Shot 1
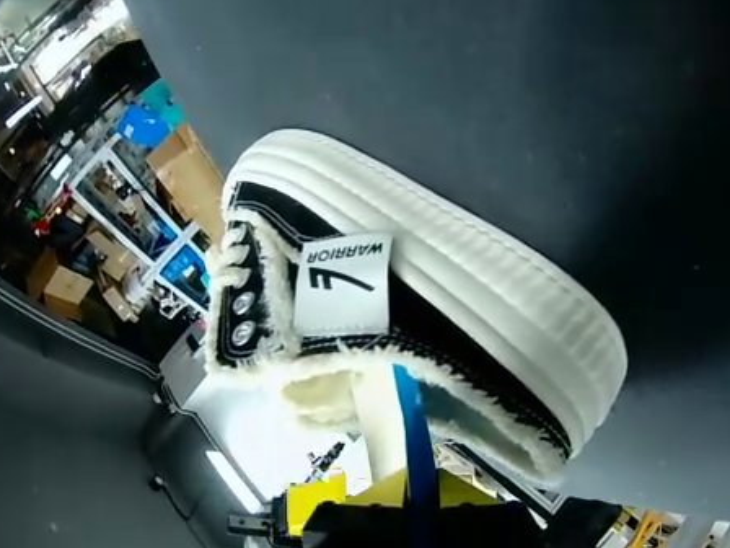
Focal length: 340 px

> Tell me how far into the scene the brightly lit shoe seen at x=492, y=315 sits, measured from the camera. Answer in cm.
9.5 cm
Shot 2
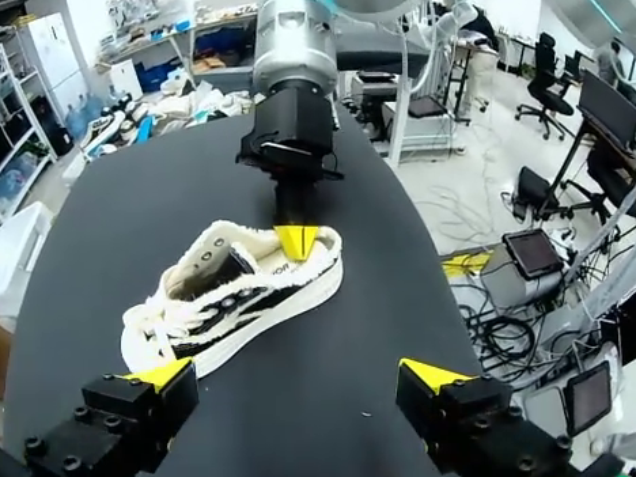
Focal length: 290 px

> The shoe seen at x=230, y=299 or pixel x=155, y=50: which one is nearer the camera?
The shoe seen at x=230, y=299
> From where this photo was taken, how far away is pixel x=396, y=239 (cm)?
36.2 cm
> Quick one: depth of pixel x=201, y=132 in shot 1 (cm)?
41.4 cm
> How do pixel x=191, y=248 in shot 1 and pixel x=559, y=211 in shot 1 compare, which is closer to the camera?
Pixel x=559, y=211 in shot 1
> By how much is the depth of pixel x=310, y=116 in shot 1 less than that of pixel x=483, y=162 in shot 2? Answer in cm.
165.5 cm
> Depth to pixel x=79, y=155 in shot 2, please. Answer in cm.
141.2 cm
